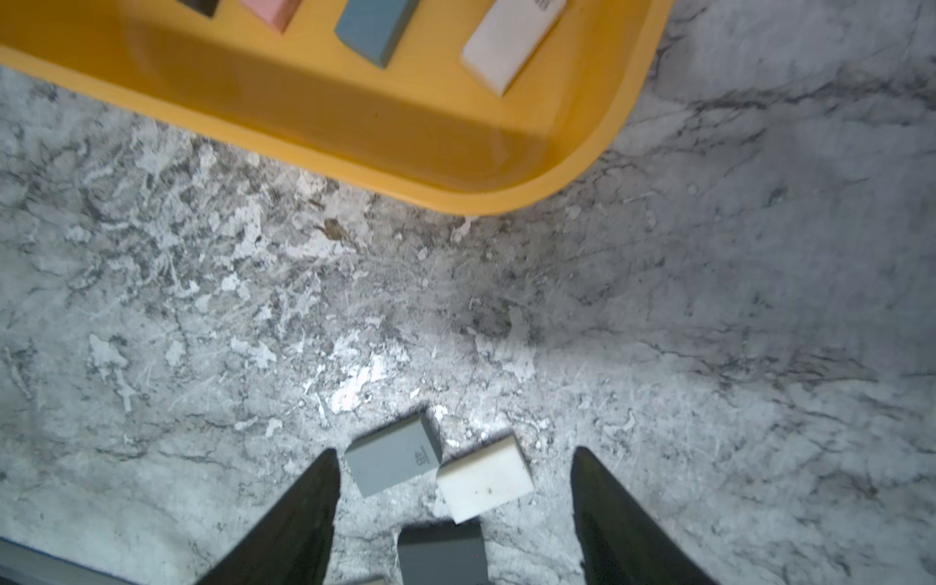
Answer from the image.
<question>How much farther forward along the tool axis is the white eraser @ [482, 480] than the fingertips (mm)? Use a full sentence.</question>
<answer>Measured along the approach axis, the fingertips are short of the white eraser @ [482, 480] by 43 mm.</answer>
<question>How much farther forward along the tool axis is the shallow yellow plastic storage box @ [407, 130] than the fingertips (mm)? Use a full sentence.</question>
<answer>Measured along the approach axis, the fingertips are short of the shallow yellow plastic storage box @ [407, 130] by 112 mm.</answer>
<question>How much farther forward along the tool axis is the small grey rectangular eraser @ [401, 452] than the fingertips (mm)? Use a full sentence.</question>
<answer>Measured along the approach axis, the fingertips are short of the small grey rectangular eraser @ [401, 452] by 50 mm.</answer>
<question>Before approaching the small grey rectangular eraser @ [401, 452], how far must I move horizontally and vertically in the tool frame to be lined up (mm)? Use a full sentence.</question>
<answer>The sideways and vertical offset from the gripper's axis to the small grey rectangular eraser @ [401, 452] is 29 mm left and 57 mm down.</answer>
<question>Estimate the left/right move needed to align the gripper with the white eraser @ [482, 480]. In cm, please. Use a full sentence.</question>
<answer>The TCP must translate sideways to align with the white eraser @ [482, 480], by 1.2 cm right.</answer>
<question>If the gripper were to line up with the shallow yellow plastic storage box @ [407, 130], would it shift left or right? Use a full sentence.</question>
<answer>Measured against the claw, the shallow yellow plastic storage box @ [407, 130] lies left.</answer>
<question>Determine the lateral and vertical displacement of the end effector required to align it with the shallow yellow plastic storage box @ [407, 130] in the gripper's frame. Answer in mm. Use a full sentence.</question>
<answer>To center the shallow yellow plastic storage box @ [407, 130] on the tool axis, the gripper moves 25 mm left and 79 mm up.</answer>
